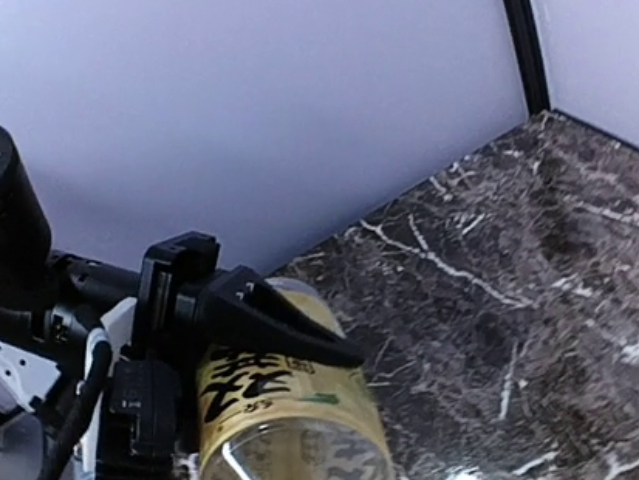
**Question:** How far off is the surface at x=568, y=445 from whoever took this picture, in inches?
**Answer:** 15.2 inches or so.

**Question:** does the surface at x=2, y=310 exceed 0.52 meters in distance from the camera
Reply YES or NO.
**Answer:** NO.

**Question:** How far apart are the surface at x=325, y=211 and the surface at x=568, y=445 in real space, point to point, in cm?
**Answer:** It comes to 47.1 centimeters.

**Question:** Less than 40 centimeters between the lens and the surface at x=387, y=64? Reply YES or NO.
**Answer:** NO.

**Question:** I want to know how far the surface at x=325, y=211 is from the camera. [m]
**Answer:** I'd say 0.757 meters.

